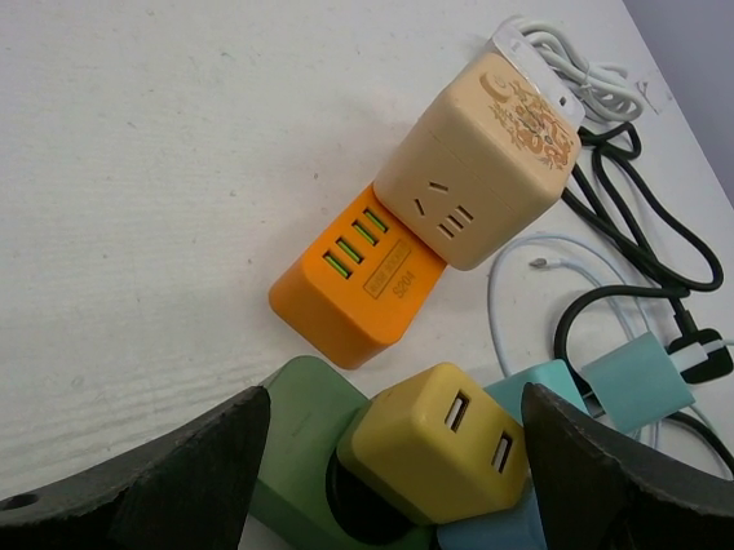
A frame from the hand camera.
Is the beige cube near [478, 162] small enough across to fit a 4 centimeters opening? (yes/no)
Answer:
No.
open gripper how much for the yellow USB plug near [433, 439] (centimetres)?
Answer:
It's about 4.9 centimeters across.
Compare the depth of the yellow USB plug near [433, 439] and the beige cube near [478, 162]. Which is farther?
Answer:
The more distant is the beige cube.
